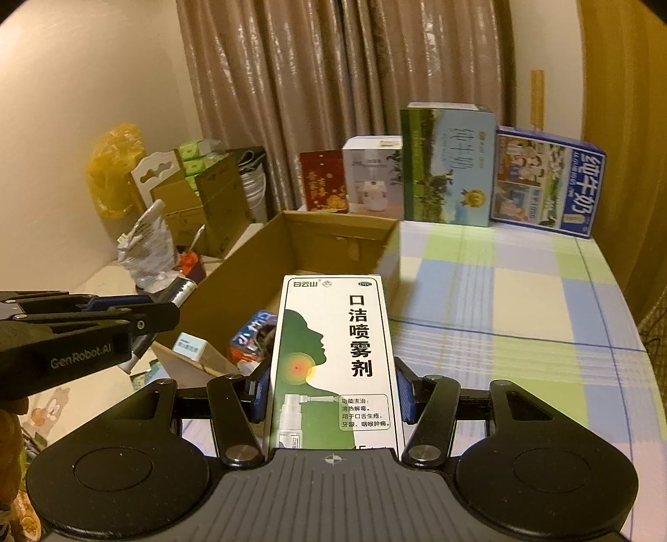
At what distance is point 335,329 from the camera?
13.5 centimetres

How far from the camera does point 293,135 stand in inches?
62.27

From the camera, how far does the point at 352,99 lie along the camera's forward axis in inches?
53.66

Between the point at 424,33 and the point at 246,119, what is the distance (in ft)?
3.684

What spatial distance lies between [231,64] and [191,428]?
6.221 feet

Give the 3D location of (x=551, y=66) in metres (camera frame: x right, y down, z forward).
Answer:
(0.676, -0.690, 0.595)

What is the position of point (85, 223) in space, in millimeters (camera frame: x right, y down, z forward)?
(-1293, -337, 1212)

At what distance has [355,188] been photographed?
0.706 metres

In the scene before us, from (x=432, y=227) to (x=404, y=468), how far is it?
69.5cm

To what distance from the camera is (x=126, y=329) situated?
121mm

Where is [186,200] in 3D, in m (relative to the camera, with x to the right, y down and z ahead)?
(-0.604, -0.361, 1.146)

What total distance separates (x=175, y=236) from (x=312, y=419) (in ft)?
4.466

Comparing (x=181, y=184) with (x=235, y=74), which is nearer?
(x=181, y=184)

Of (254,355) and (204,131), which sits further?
(204,131)

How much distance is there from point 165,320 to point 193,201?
1142 mm

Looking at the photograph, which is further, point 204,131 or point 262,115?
point 204,131

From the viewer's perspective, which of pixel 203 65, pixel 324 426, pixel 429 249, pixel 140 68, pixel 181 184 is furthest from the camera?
pixel 203 65

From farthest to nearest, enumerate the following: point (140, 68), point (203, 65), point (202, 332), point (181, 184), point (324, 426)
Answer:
point (203, 65)
point (140, 68)
point (181, 184)
point (202, 332)
point (324, 426)

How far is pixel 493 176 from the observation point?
0.584 m

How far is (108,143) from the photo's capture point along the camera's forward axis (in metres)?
1.124

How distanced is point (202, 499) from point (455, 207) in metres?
0.722

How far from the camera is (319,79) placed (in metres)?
1.344

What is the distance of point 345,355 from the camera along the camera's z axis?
0.410 feet
